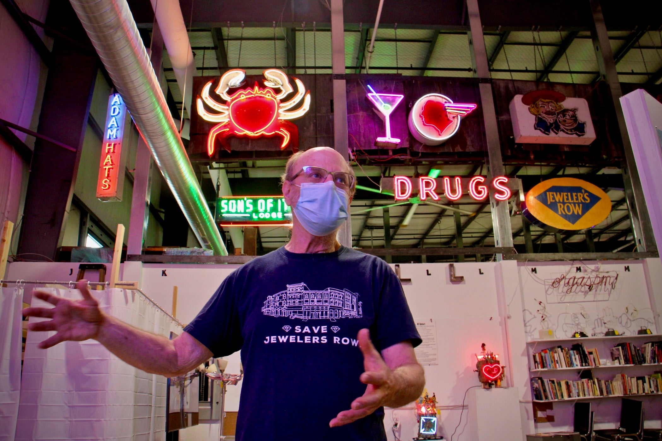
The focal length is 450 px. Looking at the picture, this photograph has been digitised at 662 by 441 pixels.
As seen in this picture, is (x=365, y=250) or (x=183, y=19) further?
(x=183, y=19)

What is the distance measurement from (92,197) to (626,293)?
29.1ft

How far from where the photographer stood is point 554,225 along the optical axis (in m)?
7.28

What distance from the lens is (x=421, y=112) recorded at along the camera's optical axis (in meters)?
8.00

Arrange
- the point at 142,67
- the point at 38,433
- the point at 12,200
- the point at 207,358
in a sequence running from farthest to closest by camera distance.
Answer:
the point at 12,200 → the point at 142,67 → the point at 38,433 → the point at 207,358

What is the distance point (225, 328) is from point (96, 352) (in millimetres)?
3123

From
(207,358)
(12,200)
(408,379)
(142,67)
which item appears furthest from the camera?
(12,200)

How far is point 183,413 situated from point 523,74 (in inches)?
363

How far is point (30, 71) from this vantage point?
22.1 ft

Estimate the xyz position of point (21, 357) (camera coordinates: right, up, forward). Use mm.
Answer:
(-2769, -1226, 4059)

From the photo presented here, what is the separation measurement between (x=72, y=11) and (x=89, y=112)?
5.88 feet

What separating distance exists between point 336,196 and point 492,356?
5.13 metres

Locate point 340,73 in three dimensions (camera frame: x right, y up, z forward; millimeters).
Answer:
(164, 2594, 8000)

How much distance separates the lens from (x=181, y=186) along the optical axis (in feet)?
21.4

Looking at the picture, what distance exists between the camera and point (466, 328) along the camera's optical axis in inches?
248

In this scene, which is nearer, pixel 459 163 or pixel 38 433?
pixel 38 433

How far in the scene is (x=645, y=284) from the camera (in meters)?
6.71

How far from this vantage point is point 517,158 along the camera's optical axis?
8.01 metres

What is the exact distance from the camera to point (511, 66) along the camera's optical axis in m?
9.58

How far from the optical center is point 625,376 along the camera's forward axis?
19.9 ft

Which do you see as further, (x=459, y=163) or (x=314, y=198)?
(x=459, y=163)

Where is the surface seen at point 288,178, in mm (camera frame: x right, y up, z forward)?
(-177, 176, 1895)

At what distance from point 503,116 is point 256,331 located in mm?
7971
